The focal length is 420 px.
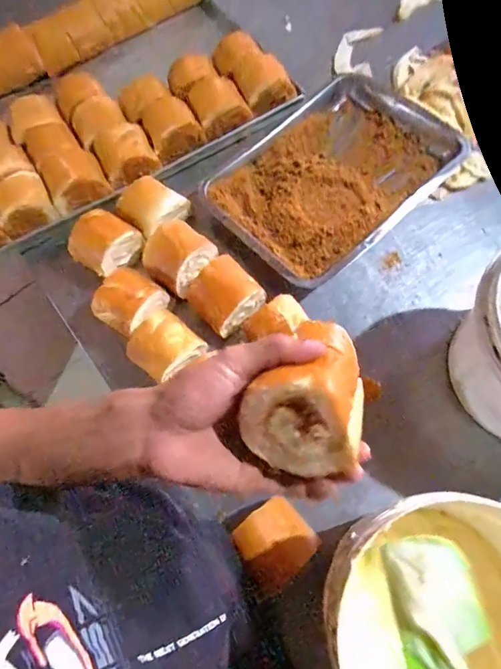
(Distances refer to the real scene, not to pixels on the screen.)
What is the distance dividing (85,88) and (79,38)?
0.21 m

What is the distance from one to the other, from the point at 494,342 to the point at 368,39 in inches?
26.05

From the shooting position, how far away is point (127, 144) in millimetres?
640

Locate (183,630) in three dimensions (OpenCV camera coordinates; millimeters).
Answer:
(-44, 195, 281)

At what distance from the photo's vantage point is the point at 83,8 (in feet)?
2.51

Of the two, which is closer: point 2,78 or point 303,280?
point 303,280

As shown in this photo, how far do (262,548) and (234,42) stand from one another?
0.78 meters

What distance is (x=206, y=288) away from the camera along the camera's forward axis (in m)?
0.57

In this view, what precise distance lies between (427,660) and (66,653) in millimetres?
189

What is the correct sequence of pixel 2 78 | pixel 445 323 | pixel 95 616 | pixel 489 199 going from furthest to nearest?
pixel 2 78 > pixel 489 199 > pixel 445 323 > pixel 95 616

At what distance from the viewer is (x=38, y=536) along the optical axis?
9.31 inches

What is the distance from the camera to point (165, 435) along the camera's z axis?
0.26m

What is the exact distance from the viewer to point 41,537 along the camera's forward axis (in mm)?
238

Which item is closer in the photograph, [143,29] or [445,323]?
[445,323]

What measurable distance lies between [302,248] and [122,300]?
258 mm

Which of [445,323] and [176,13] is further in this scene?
[176,13]

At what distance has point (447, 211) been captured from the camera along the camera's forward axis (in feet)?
2.10

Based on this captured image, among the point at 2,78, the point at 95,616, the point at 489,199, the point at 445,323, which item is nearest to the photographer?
the point at 95,616

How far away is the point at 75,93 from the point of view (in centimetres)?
69.2

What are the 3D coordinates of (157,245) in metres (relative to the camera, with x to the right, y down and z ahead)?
(-0.129, -0.124, 0.590)

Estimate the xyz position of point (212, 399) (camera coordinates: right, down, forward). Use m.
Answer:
(-0.024, 0.041, 0.268)

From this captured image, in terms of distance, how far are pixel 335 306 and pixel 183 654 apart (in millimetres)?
438

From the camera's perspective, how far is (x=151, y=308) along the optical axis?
22.21 inches
